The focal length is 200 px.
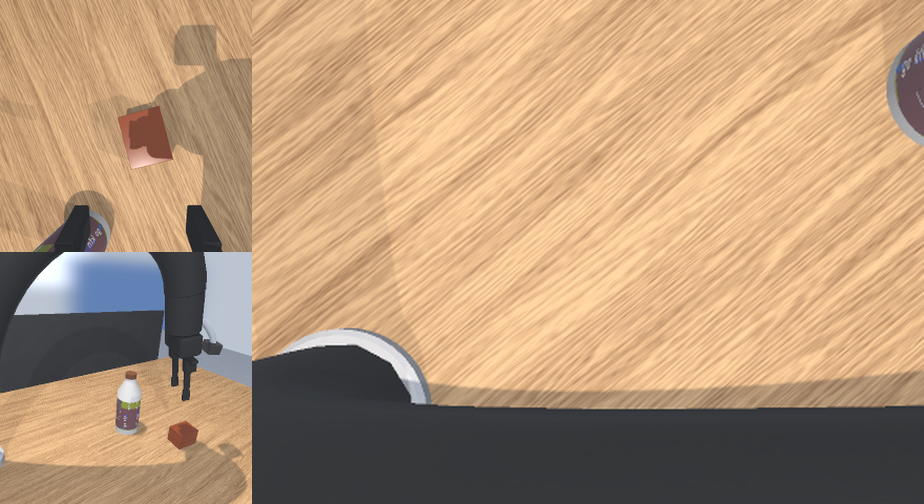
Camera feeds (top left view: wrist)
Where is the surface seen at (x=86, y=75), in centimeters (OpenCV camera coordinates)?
(-5.2, -6.7, 27.9)

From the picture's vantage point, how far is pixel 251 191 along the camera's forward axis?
235 mm

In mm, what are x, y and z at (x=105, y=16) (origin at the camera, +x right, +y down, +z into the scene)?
(-26, -143, 276)

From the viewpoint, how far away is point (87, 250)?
203 mm

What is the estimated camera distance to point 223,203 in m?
0.241

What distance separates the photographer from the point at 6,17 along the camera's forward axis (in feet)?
0.994

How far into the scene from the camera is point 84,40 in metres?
0.281

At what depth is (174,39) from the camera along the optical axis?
25.8 centimetres

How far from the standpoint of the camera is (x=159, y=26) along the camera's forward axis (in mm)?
262

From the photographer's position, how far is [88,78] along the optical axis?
0.914 feet

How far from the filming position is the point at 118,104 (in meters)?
0.270
